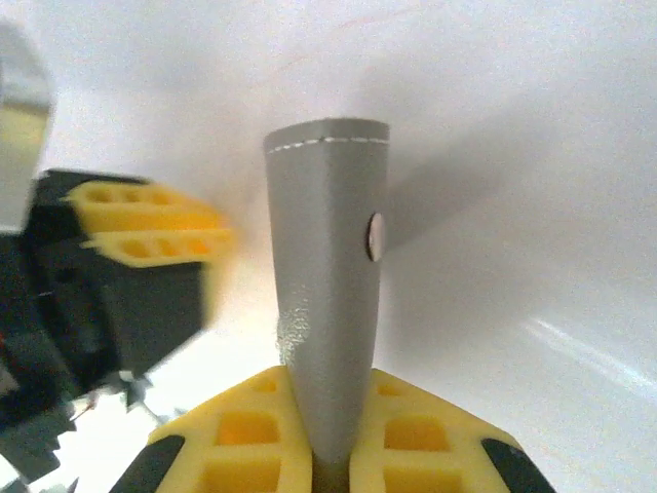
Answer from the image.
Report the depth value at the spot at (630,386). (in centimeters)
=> 11.1
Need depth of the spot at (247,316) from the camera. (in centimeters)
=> 20.8
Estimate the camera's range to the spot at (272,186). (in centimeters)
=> 6.3
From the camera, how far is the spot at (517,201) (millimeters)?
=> 116
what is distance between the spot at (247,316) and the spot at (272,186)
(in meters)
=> 0.156
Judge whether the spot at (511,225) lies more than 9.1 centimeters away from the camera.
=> yes
